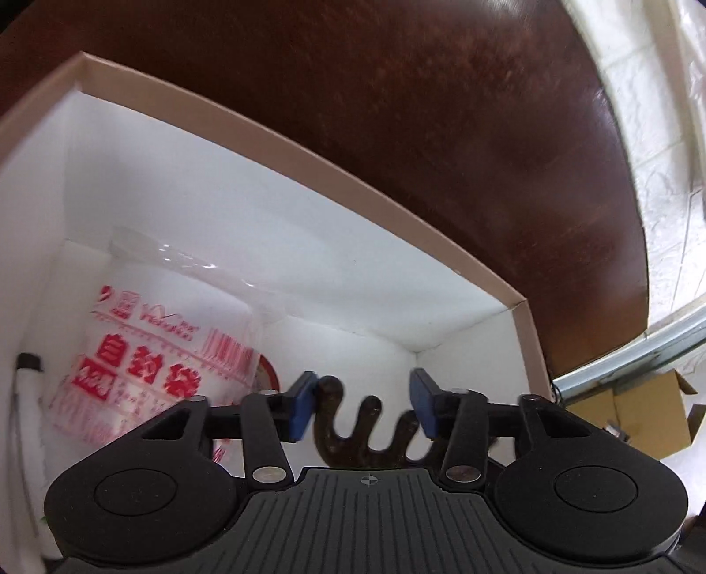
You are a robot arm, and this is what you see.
What distance separates the box at x=283, y=146 from the camera, in meters? Just the number. 0.115
For this image, determine the depth of the surface at x=332, y=509. Give it in meters. Just the number. 0.051
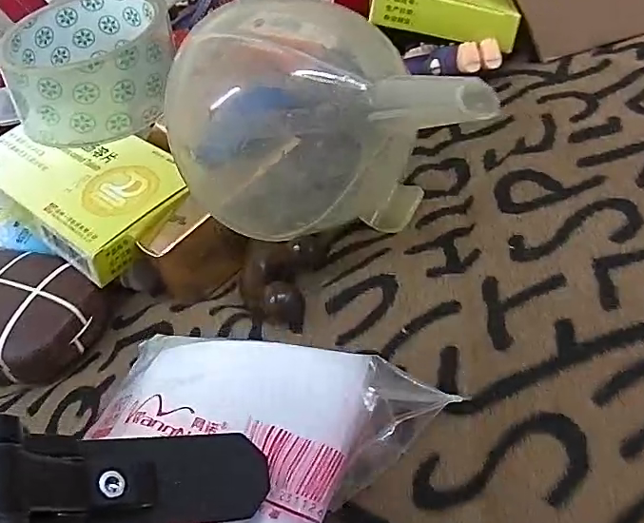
What distance separates the surface at x=139, y=236 from the camera, in meters? Just the number. 0.297
For this image, determine the depth of the surface at x=565, y=309. Give it in meters. Just the number. 0.195
